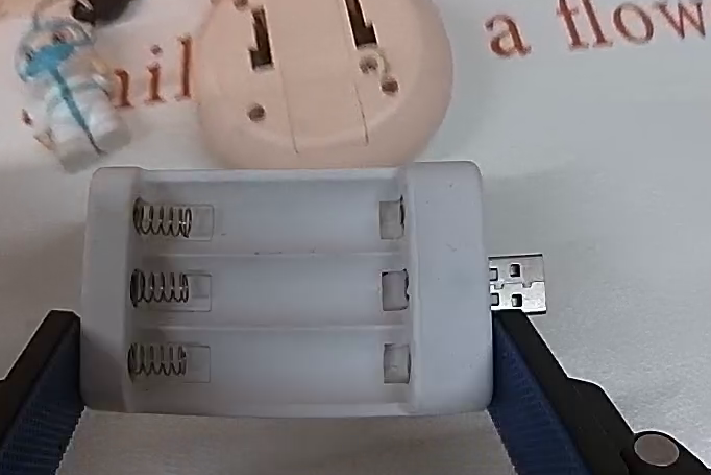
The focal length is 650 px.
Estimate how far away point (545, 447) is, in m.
0.08
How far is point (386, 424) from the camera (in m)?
0.15
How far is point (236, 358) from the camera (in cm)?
11.2
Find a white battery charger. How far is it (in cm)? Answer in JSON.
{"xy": [231, 292], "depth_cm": 11.6}
